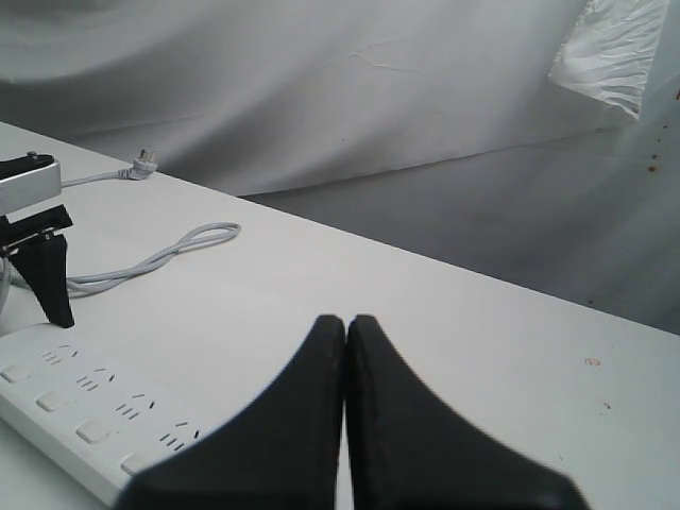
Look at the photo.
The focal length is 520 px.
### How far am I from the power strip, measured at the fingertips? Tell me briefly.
The gap from the gripper tips to the power strip is around 27.9 cm.

